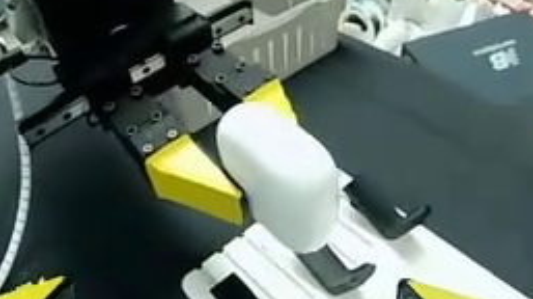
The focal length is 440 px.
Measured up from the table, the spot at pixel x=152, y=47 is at 18.5 cm.
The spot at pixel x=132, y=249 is 0.0 cm above the table.
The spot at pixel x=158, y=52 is 18.1 cm above the table.
